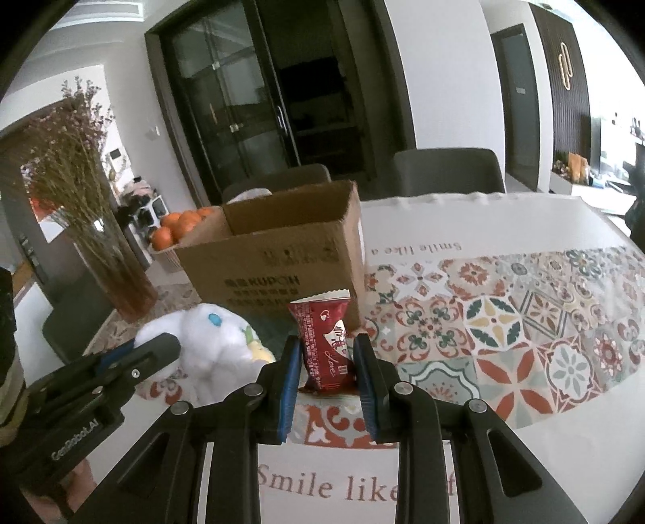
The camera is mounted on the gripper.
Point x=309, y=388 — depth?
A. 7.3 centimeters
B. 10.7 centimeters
B

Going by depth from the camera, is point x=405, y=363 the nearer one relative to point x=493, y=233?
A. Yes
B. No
A

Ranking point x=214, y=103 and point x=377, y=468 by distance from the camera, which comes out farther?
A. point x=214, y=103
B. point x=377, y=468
A

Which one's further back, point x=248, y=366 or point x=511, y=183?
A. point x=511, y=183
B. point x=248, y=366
A

